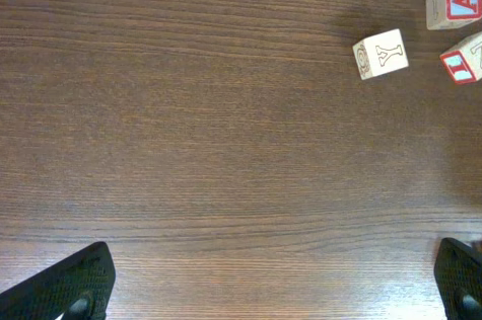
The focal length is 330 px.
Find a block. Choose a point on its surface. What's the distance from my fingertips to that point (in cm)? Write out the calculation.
Where the fingertips would meet: pixel (273, 259), depth ~ 9.5 cm
Block: pixel (381, 54), depth ~ 25.6 cm
Forward = object depth - fingertip depth = 25.6 - 9.5 = 16.1 cm
Right of the fingertips ~ 8.2 cm
Down from the fingertips ~ -10.3 cm
Distance = sqrt(forward**2 + right**2 + down**2) = sqrt(16.1**2 + 8.2**2 + (-10.3)**2) = 20.8 cm
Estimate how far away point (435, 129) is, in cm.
29.6
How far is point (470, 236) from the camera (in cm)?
30.6
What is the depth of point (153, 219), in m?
0.285
